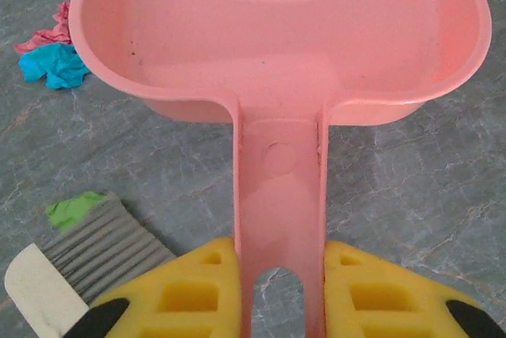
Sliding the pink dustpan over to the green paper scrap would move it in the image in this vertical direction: down.
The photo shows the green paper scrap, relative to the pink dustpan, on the left.
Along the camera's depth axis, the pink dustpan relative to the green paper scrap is closer.
